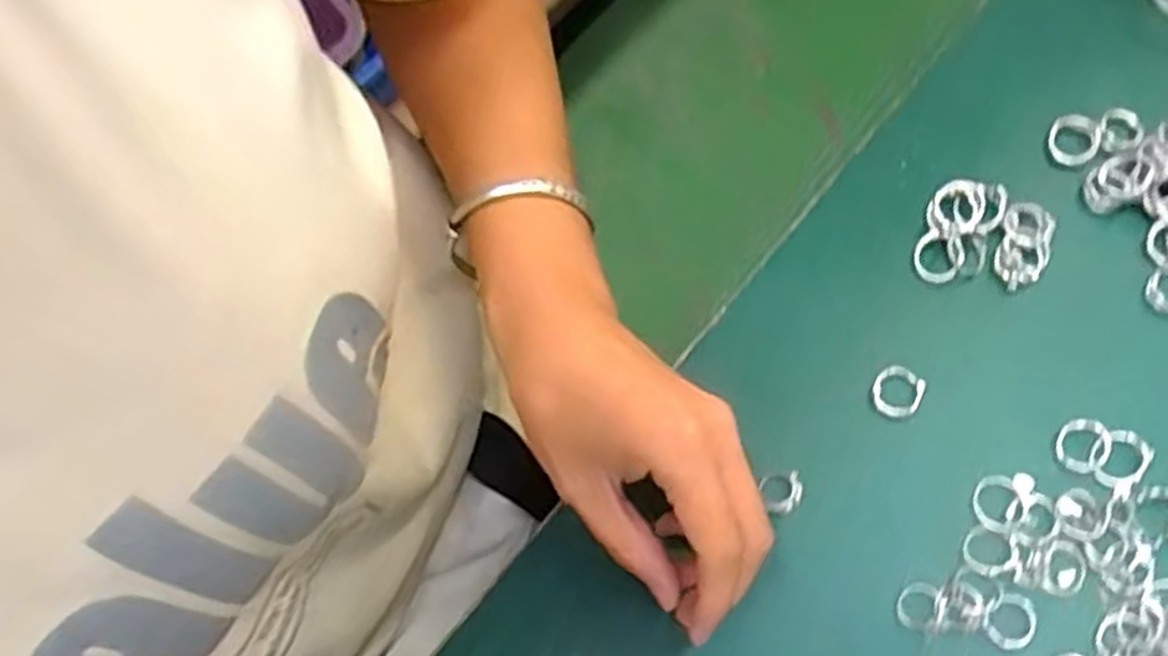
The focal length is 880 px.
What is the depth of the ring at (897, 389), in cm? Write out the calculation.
Edges: (868, 393), (925, 392)
Physical size ~ 2.4 cm
Size in the image = sqrt((925 - 868)**2 + (393 - 392)**2) = 57 px
Distance = focal length * physical size / size in the image = 880 * 2.4 / 57 = 37.1 cm
